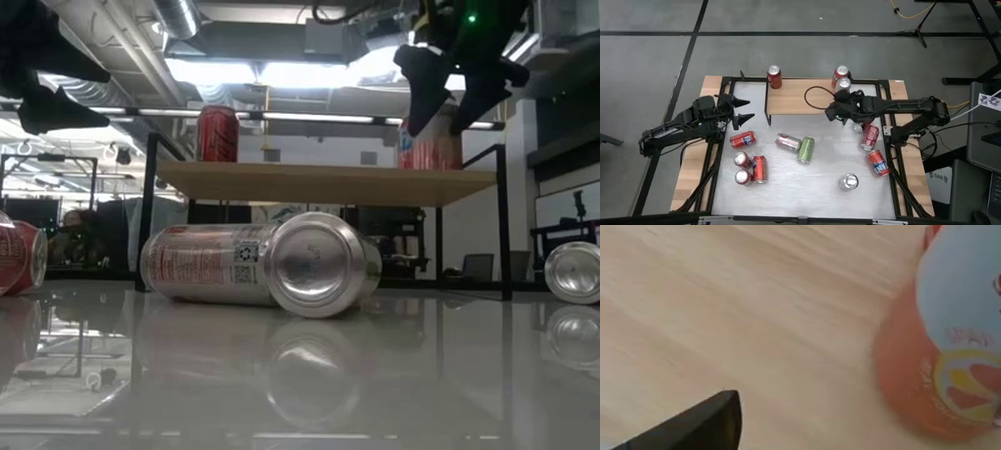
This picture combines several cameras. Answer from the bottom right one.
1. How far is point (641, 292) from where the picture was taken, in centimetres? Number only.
17.6
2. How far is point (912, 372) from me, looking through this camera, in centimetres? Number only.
13.3
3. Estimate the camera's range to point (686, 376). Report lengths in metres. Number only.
0.163
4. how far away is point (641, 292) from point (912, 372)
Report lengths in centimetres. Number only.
11.4
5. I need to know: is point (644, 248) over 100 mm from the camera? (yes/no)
Yes
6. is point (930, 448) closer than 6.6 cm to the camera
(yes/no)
No
